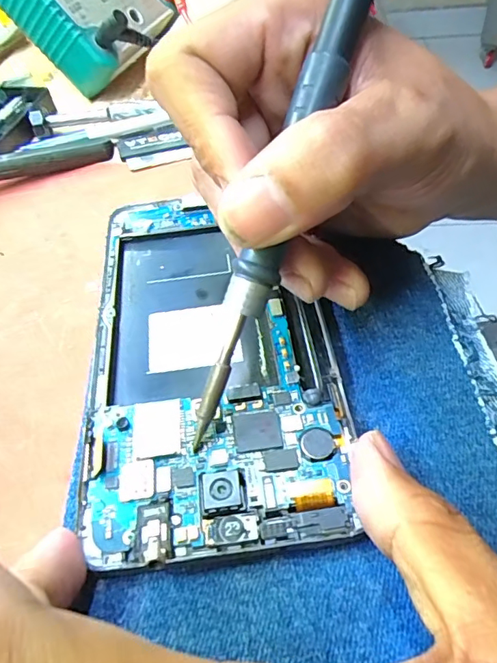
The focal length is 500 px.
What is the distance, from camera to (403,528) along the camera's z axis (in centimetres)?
10.6

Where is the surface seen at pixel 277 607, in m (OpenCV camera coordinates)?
(0.007, 0.066, 0.119)

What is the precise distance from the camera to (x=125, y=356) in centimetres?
16.8

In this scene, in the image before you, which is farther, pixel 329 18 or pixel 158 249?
pixel 158 249

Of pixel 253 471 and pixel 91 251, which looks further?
pixel 91 251

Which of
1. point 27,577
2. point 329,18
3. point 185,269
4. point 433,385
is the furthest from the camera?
point 185,269

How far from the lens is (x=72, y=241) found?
0.223 metres

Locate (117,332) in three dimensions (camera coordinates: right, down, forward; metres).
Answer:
(-0.046, 0.000, 0.174)

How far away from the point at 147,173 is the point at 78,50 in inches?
4.26

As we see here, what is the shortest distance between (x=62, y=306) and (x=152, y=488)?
0.094 m

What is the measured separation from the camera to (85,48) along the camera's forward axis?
11.57 inches

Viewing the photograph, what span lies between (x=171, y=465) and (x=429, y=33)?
231.9 centimetres

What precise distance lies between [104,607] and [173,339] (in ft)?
0.272

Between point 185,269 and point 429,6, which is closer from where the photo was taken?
point 185,269

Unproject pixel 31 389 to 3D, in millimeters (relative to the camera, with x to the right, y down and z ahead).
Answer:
(-74, 20, 171)

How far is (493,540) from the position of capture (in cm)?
12.5

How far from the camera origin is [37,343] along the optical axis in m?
0.184

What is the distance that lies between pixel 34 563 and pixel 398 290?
0.455ft

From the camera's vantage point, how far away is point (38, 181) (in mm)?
253

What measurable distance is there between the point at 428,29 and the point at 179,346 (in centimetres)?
227.4

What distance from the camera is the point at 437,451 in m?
0.141

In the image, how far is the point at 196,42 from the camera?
128 millimetres

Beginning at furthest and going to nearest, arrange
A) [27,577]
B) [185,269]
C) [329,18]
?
1. [185,269]
2. [329,18]
3. [27,577]
